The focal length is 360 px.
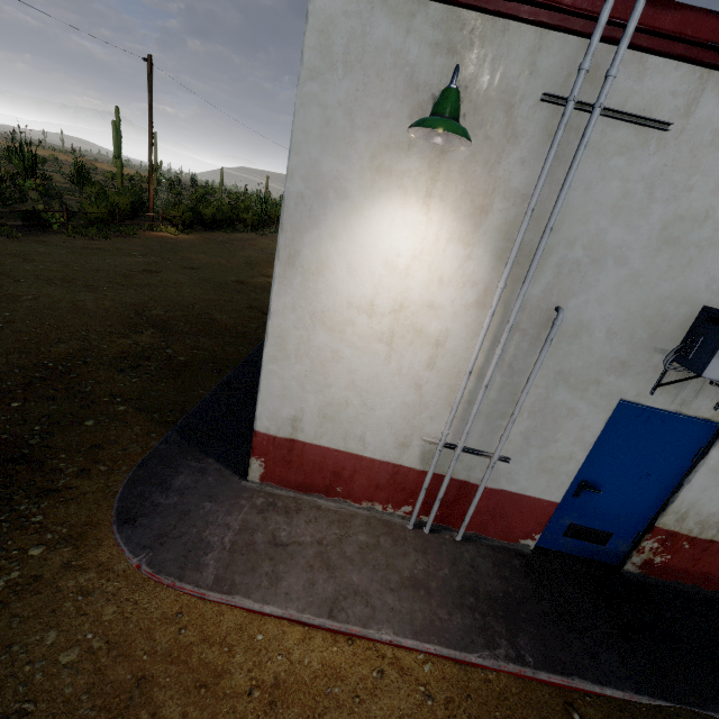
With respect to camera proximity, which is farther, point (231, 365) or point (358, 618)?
point (231, 365)

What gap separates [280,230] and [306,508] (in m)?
3.10

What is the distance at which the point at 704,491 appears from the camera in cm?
393

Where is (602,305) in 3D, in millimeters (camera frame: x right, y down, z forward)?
(2221, -498, 3283)

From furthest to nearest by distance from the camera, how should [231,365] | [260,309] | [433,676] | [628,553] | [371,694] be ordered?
[260,309]
[231,365]
[628,553]
[433,676]
[371,694]

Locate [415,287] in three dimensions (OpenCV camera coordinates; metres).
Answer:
(0.52, -0.68, 3.37)

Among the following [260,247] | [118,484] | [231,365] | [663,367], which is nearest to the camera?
[663,367]

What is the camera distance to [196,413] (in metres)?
5.42

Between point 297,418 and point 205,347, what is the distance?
442cm

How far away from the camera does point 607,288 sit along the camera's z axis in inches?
127

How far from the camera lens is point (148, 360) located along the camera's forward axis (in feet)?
21.6

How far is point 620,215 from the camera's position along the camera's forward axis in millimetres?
2998

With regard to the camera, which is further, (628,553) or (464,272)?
(628,553)

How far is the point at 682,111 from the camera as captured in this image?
8.87ft

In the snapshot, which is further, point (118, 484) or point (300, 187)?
point (118, 484)

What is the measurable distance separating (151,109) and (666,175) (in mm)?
21369

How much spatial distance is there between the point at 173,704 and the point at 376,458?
2555 mm

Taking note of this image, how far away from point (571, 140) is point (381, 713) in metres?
4.66

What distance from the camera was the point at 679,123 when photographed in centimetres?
273

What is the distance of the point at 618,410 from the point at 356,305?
293 centimetres

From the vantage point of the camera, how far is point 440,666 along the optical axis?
313 centimetres

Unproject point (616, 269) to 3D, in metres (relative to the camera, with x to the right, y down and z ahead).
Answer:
(2.26, -0.79, 3.16)

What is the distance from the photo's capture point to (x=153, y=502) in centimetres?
388
